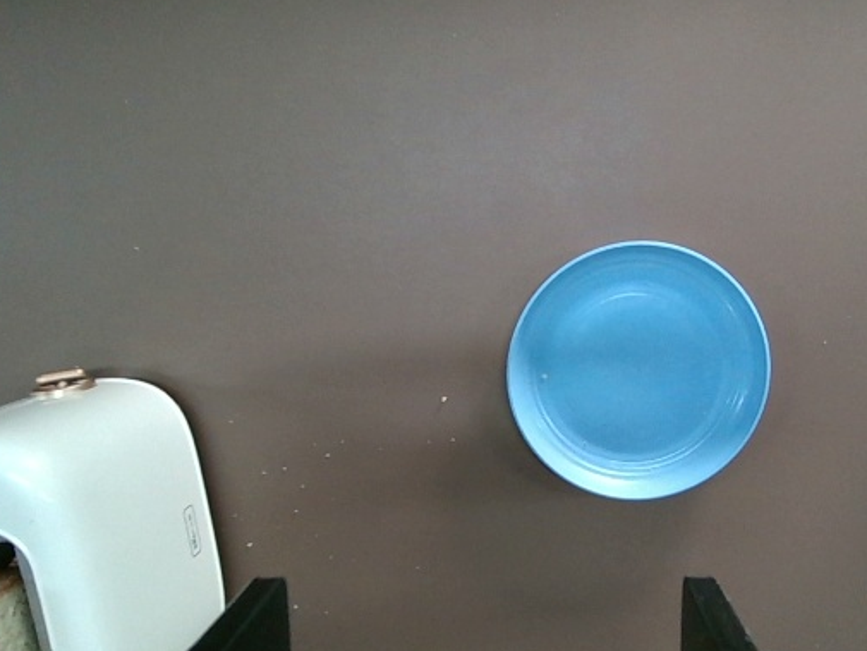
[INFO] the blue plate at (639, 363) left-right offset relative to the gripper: 3.7 inches right
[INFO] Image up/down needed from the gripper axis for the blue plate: Up
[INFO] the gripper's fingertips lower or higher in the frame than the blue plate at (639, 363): Lower
